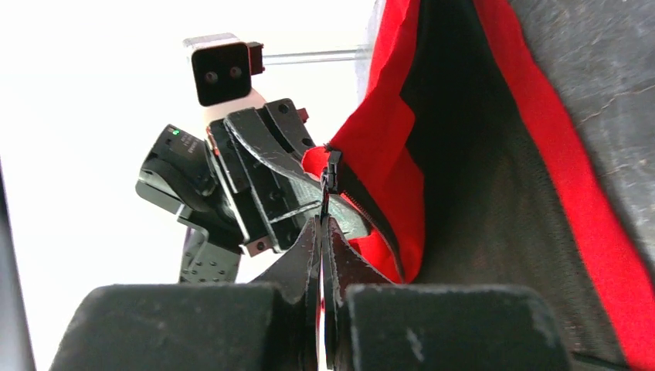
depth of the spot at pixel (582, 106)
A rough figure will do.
I'd say 13 cm.

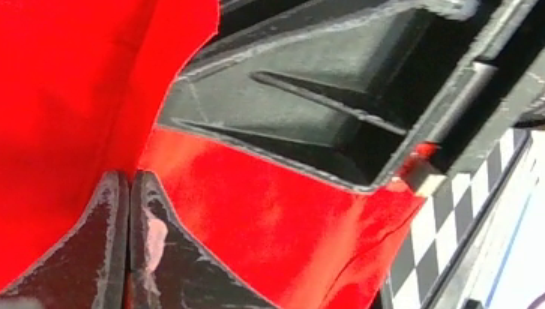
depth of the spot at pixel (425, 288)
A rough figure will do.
I'd say 49 cm.

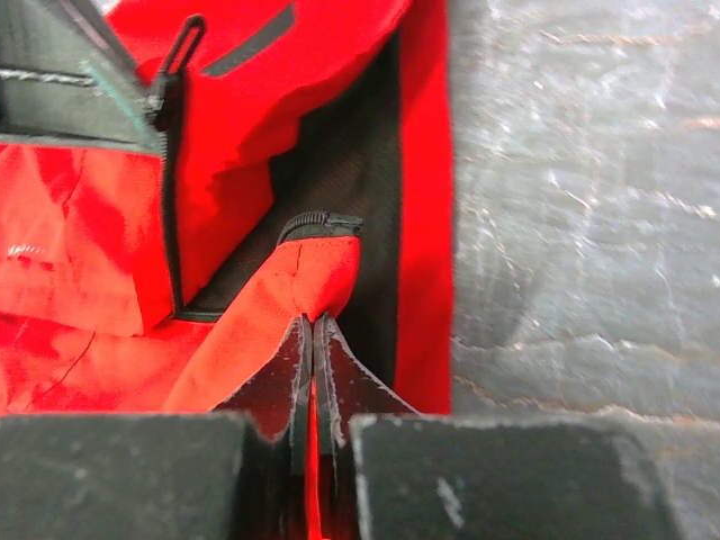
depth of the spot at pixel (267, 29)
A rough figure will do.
I'd say 30 cm.

